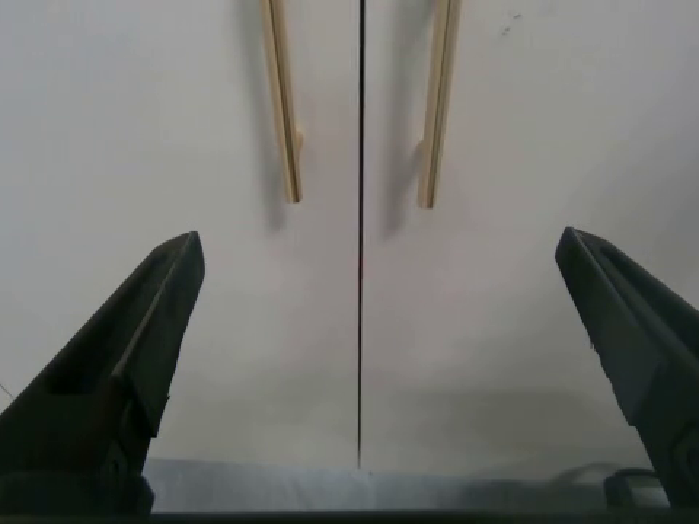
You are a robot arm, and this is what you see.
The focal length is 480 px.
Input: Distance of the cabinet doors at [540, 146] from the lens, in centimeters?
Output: 26.6 cm
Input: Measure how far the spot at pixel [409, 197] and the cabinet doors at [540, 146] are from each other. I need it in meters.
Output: 0.080 m
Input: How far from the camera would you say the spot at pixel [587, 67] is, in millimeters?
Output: 234 mm
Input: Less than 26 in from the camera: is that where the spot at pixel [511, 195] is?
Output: yes
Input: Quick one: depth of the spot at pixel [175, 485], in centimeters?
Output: 65.4 cm
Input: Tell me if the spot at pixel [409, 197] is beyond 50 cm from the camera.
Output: no
